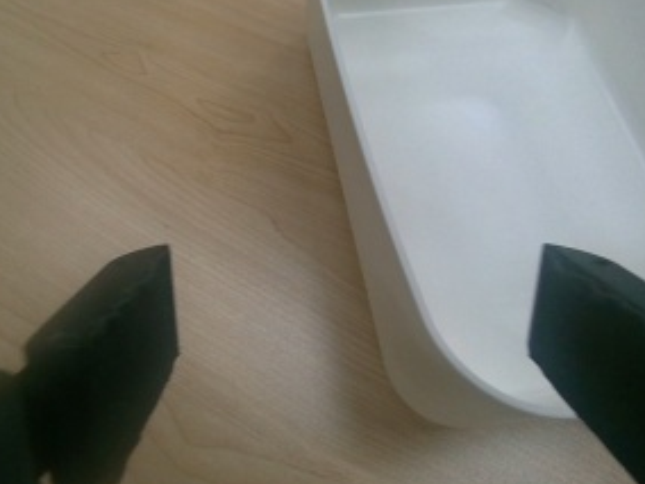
I want to know how far the tub seen at [509, 142] is from the camera. Report lengths in cm.
Approx. 29.1 cm.
how far away is the surface at [275, 242] from the tub seen at [509, 142]
Report lengths in cm.
Approx. 15.1 cm.
how far away is the surface at [582, 198] from the surface at [403, 339]
Report lengths in cm.
Approx. 16.7 cm.
I'm trying to figure out if the surface at [466, 448] or the surface at [275, 242] is closer to the camera. Which?
The surface at [466, 448].
What's the depth to the surface at [403, 339] (cm)?
Approx. 17.3 cm.
Which is the more faraway one, the surface at [44, 276] or the surface at [582, 198]?
The surface at [582, 198].
which one is more distant the surface at [42, 264] or the surface at [621, 23]
The surface at [621, 23].
